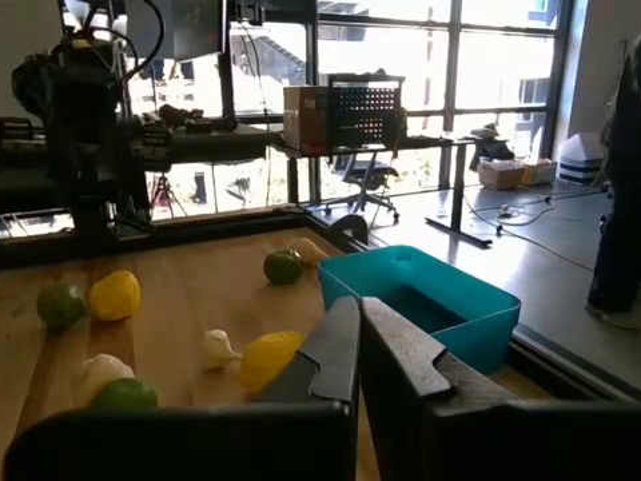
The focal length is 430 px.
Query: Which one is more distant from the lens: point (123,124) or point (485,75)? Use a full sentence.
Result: Of the two, point (123,124) and point (485,75), the farther is point (485,75).
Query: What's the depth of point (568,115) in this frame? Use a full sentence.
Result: Point (568,115) lies at roughly 175.4 inches from the camera.
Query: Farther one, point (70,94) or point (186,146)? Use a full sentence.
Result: Of point (70,94) and point (186,146), the one farther from the camera is point (186,146).
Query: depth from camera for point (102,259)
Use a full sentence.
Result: Measured from the camera, point (102,259) is 27.0 inches away.
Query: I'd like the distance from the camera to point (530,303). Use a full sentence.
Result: In this image, the depth of point (530,303) is roughly 91.6 inches.
